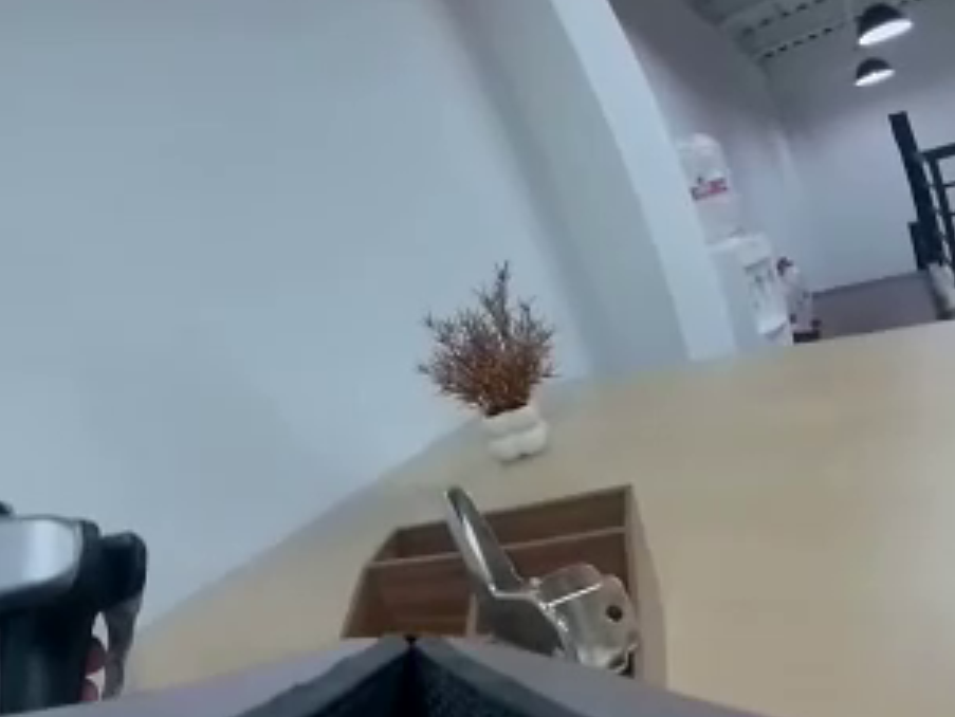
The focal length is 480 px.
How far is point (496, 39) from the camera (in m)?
1.217
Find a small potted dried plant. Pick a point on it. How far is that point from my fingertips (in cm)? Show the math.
Where the fingertips would meet: pixel (395, 624), depth ≈ 10.7 cm
Small potted dried plant: pixel (496, 347), depth ≈ 65.0 cm
Ahead = object depth - fingertip depth = 65.0 - 10.7 = 54.3 cm
Right of the fingertips ≈ 10.5 cm
Down from the fingertips ≈ -12.4 cm
Distance = √(ahead² + right² + down²) = √(54.3² + 10.5² + (-12.4)²) = 56.7 cm
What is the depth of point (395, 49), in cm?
102.3
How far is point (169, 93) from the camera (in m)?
0.692
